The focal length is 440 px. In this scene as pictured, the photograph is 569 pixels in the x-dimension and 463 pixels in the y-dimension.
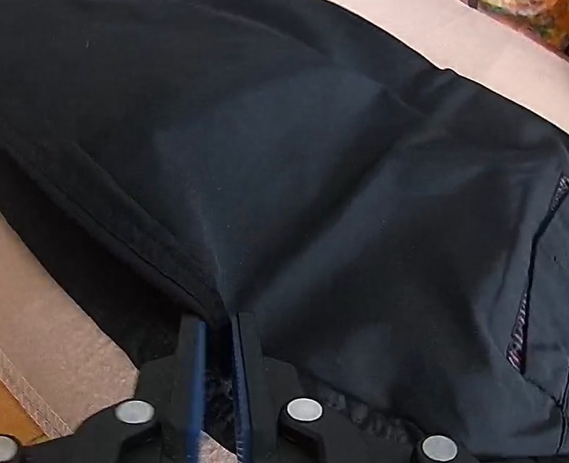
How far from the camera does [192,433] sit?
0.236 ft

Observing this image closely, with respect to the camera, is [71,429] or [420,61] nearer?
[71,429]

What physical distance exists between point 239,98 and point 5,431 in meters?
0.16

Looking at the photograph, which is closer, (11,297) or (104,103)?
(11,297)

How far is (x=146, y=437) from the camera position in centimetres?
7.0

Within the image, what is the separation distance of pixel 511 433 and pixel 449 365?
1.43 inches

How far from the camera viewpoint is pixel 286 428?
7.5cm

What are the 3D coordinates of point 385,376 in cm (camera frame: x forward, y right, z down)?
(13.4, 3.4, 4.6)

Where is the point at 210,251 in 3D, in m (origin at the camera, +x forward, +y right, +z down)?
(0.141, -0.024, 0.007)

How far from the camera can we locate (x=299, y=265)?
0.492 feet

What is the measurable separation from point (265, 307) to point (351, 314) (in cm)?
2.9

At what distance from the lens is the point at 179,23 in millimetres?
232

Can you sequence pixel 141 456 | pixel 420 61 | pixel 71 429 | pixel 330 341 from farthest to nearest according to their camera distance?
1. pixel 420 61
2. pixel 330 341
3. pixel 71 429
4. pixel 141 456

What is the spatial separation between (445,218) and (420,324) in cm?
5.0

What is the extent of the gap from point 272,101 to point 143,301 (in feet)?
0.35

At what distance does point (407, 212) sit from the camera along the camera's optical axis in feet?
0.56

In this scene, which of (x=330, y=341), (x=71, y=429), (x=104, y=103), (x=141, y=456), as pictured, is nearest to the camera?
(x=141, y=456)

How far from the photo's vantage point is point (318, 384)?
131mm

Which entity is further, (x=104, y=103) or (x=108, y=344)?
(x=104, y=103)

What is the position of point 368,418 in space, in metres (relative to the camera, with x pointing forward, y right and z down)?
(0.127, 0.028, 0.058)

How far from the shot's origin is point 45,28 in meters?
0.22

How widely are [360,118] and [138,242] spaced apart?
0.12 m

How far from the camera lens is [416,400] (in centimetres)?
13.0
